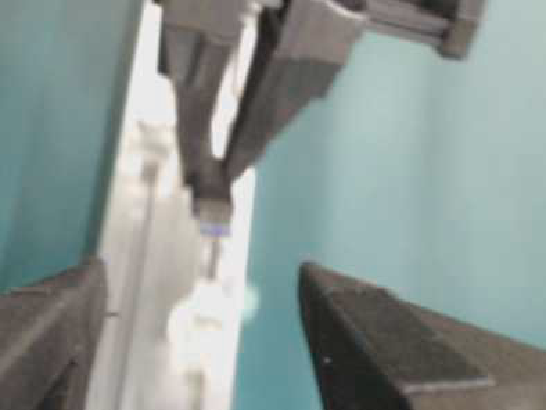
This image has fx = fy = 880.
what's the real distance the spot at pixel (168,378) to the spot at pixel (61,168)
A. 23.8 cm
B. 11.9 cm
B
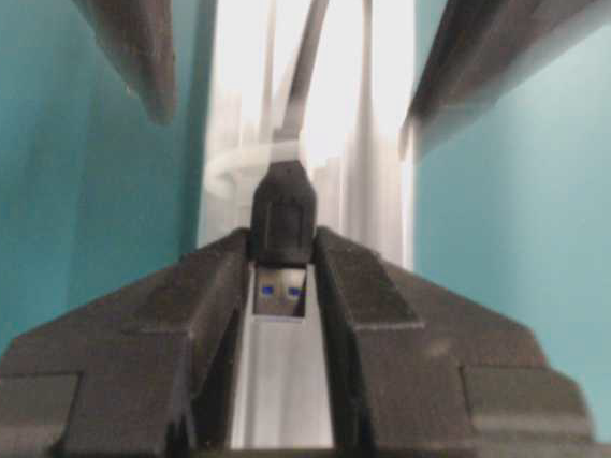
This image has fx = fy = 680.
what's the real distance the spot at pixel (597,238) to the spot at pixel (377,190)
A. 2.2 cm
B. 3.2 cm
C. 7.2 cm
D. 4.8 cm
C
